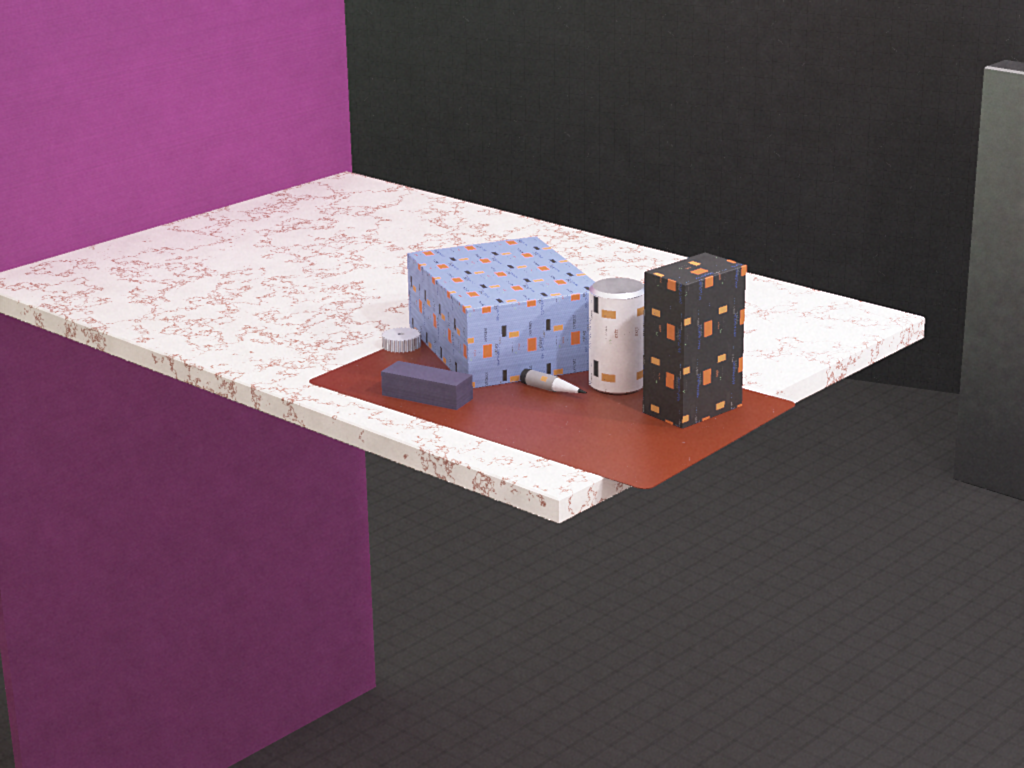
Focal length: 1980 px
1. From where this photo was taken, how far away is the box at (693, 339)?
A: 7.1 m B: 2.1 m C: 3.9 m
B
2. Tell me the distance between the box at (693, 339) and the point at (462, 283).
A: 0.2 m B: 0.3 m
B
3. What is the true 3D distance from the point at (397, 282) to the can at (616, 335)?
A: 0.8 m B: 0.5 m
B
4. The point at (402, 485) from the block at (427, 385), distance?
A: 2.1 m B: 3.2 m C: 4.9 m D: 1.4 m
A
